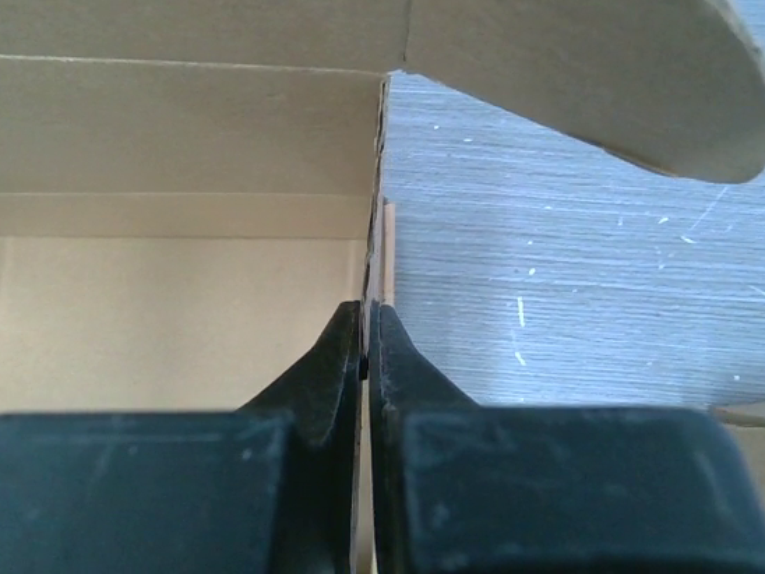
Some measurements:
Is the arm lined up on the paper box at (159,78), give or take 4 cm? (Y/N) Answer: N.
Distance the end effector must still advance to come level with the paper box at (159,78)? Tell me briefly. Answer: Something like 5.5 cm.
